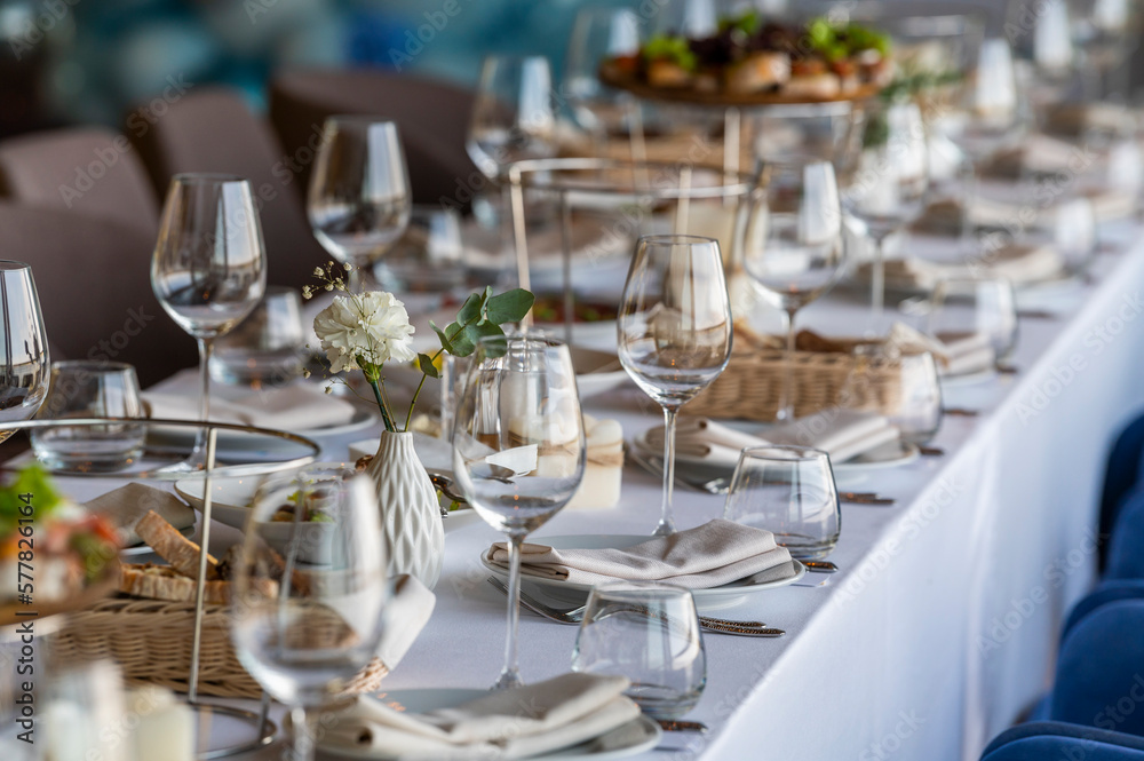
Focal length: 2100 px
The dinner plate at column 629, row 540, length end to end? In cm, please. Answer in a sentence.
Taking its longest dimension, the dinner plate at column 629, row 540 measures about 22 cm.
Estimate the wine glass at column 518, row 448's real width, not how big it looks in the image. In cm, please. Answer in a sentence.
Side to side, the width of the wine glass at column 518, row 448 is about 8 cm.
Length of the folded napkin at column 664, row 560? In cm, please. Answer in a sentence.
Based on the photo, the length of the folded napkin at column 664, row 560 is estimated at 21 cm.
Which has the bigger maximum extent, the fork at column 578, row 616 or the textured vase at column 407, row 509? Answer in a sentence.
Taking the fork at column 578, row 616 and the textured vase at column 407, row 509 at their real sizes, the bigger is the fork.
Give an estimate of the overall length of the wine glass at column 518, row 448. In cm, please. Answer in a sentence.
At full length, the wine glass at column 518, row 448 measures close to 22 cm.
